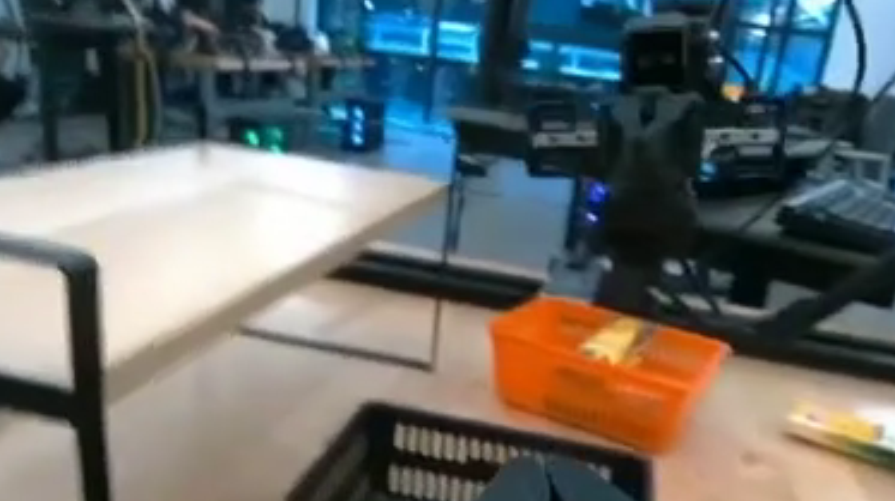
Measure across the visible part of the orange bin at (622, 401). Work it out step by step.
True span ≈ 14.6 cm
Edge pixels: (493, 342), (694, 399)
Span in pixels = sqrt((694 - 493)^2 + (399 - 342)^2) = 209 px
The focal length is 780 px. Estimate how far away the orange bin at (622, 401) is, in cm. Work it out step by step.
Distance from the camera = focal length * true span / span in pixels = 780 * 14.6 / 209 = 54.5 cm
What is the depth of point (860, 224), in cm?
93.7
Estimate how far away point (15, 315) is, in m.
0.241
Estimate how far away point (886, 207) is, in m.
1.055
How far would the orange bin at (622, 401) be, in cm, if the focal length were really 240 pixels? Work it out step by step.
Distance from the camera = focal length * true span / span in pixels = 240 * 14.6 / 209 = 16.8 cm
